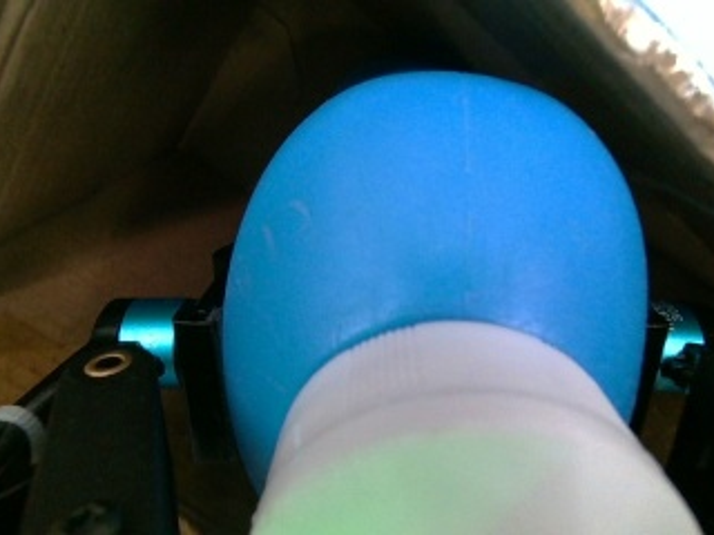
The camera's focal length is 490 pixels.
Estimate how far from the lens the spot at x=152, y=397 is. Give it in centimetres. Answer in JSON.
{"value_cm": 7}
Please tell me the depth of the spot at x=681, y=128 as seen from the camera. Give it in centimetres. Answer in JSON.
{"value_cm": 5}
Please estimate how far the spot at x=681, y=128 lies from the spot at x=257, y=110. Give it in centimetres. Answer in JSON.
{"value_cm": 17}
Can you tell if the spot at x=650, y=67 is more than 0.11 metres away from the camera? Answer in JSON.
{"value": false}
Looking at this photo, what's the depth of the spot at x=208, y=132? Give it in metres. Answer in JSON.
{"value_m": 0.20}
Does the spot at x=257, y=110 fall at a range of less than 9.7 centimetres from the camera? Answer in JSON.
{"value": false}
